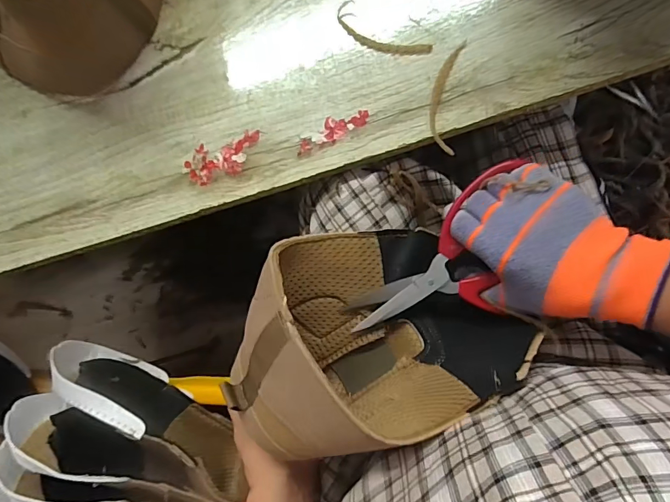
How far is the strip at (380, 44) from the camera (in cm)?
35.3
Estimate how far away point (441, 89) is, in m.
0.345
